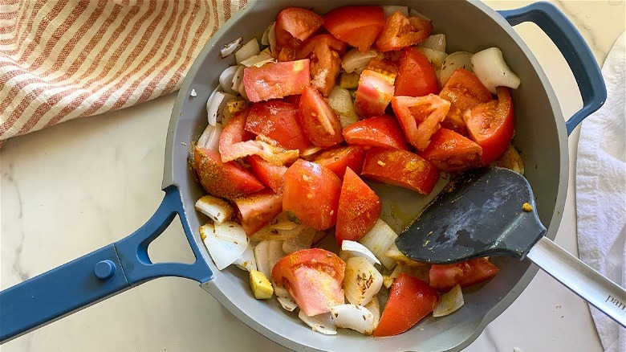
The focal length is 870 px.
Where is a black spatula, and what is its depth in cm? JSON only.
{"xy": [502, 232], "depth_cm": 56.3}
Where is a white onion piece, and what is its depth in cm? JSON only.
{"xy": [380, 242], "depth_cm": 62.3}
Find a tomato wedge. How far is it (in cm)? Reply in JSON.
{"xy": [400, 169], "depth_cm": 61.8}
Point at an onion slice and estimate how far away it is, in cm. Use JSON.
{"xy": [493, 70], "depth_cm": 60.7}
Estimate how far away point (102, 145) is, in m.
0.66
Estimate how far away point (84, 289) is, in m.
0.54
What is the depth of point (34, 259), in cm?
63.7
